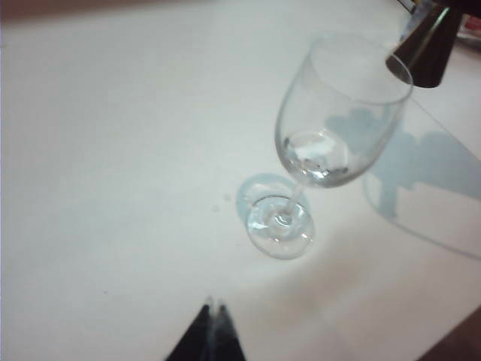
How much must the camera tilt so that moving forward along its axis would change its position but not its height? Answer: 54 deg
